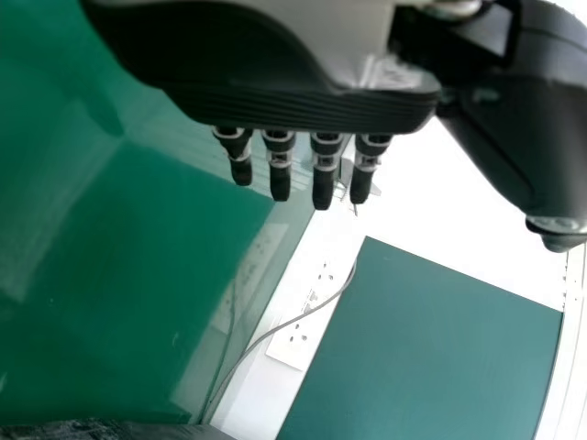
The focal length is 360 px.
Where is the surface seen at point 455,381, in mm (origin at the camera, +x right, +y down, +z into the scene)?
(264, 294, 544)

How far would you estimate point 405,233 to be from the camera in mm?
658

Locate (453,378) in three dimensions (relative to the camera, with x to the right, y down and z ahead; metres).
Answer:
(0.261, 0.287, 0.546)

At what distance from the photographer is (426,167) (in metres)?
0.72

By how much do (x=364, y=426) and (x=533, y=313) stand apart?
0.38 metres

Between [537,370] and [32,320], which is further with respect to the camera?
[537,370]

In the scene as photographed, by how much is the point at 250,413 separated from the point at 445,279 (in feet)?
1.34

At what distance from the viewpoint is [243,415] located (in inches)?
20.23

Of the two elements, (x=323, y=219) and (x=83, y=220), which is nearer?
(x=83, y=220)

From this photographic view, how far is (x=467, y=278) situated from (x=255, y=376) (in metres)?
0.41

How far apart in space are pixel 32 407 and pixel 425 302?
1.919 ft

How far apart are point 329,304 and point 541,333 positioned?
0.42m

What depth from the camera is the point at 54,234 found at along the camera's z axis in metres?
0.16

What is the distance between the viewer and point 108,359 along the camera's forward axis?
8.54 inches

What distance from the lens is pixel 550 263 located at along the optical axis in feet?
2.08

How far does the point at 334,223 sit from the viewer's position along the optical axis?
655mm

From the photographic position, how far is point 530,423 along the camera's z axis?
0.51 meters

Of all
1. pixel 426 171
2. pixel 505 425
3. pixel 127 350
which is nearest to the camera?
pixel 127 350

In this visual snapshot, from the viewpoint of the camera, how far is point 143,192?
8.45 inches

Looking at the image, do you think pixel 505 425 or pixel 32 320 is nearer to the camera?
pixel 32 320

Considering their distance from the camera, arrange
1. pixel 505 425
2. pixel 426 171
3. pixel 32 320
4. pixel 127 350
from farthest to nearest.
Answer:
pixel 426 171 → pixel 505 425 → pixel 127 350 → pixel 32 320

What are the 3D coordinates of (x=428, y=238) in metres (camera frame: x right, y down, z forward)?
(0.239, 0.053, 0.653)

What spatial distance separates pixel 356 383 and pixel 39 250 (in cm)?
52.2
